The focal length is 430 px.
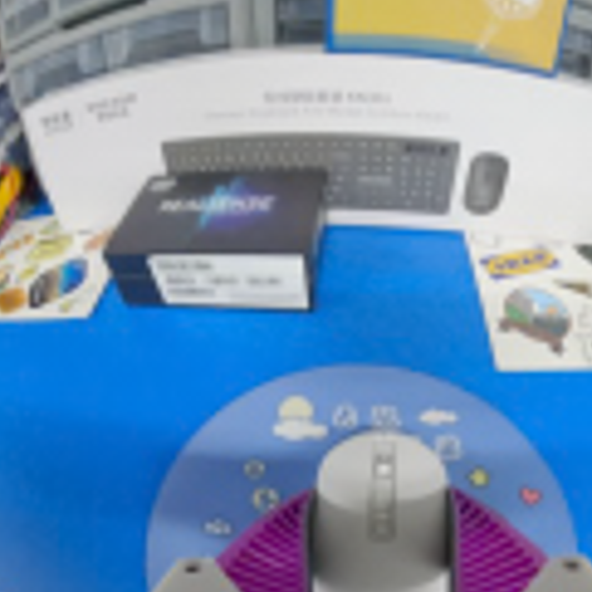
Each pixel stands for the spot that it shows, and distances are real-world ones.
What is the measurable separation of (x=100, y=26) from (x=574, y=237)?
45.5 centimetres

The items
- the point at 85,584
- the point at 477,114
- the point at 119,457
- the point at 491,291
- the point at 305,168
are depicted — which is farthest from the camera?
the point at 305,168

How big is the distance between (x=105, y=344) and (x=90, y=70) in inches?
10.01

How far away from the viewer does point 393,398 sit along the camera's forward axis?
0.23 meters

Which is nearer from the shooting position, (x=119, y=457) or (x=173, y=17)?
(x=119, y=457)

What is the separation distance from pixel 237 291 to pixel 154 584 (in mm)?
182

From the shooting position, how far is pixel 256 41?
0.29 metres

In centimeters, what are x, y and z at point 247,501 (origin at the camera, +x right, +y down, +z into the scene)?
(-2.8, 10.1, 19.6)

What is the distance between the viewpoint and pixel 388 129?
270 millimetres

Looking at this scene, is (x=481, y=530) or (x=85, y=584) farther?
(x=85, y=584)

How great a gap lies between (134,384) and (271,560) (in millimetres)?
182

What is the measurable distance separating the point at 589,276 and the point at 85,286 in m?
0.41

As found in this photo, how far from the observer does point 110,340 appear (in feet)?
0.93

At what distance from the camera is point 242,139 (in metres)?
0.29

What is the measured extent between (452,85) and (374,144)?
2.69 inches

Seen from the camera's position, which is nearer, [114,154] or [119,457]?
[119,457]

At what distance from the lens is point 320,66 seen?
24.7 cm

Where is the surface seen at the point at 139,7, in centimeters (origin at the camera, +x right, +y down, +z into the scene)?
(-14.5, -24.3, 27.8)

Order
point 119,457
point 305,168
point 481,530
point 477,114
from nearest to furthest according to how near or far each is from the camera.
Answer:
point 481,530
point 119,457
point 477,114
point 305,168

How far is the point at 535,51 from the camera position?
0.672 feet

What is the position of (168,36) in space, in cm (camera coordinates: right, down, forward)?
(-11.6, -21.6, 29.7)

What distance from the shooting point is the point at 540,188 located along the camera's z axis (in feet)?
0.90

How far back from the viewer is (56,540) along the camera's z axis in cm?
18.6
